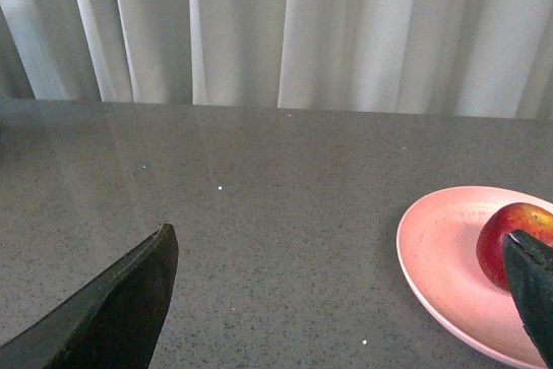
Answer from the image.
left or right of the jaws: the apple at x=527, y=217 Right.
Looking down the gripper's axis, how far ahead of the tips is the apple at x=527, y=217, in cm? Around 21.1 centimetres to go.
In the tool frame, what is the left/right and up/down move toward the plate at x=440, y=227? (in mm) Aligning the claw with the plate at x=440, y=227 in the gripper frame takes 152 millimetres to the right and 229 millimetres down.
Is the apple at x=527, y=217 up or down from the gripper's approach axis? In gripper coordinates, the vertical direction toward the apple at x=527, y=217 is down.
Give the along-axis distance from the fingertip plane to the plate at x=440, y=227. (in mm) 279 millimetres forward.
